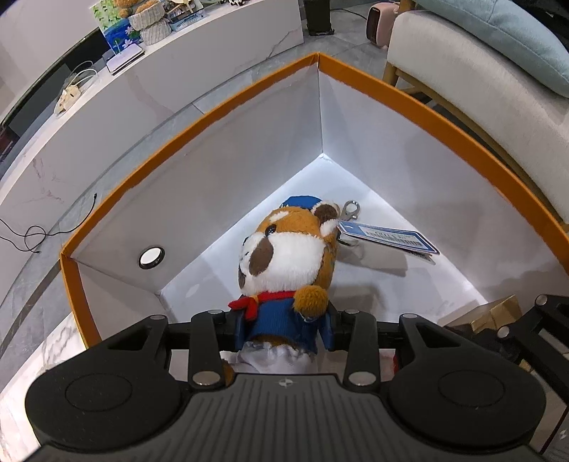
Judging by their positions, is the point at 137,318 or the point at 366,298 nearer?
the point at 137,318

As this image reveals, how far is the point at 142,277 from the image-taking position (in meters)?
0.188

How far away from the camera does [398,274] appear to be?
0.200 m

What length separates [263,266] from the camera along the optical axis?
4.75 inches

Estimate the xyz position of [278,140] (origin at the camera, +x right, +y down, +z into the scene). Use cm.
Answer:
(-0.6, -7.5, 19.4)

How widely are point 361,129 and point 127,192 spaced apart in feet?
0.534

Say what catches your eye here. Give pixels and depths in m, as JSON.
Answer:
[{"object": "box", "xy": [419, 107], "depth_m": 0.121}, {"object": "plush", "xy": [284, 259], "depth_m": 0.119}]

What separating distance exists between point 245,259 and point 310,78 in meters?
0.134

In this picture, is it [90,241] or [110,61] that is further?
[110,61]

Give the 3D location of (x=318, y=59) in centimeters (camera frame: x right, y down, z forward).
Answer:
(2.2, -12.3, 15.1)

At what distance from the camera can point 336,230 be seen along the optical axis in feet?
0.431

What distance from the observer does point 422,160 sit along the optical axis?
0.149m

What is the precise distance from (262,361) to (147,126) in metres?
1.077

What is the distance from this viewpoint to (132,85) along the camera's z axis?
0.719 meters

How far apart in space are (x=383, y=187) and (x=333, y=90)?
0.092 metres

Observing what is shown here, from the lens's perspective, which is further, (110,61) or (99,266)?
(110,61)

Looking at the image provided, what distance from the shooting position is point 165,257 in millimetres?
197

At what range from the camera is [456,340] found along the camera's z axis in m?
0.069
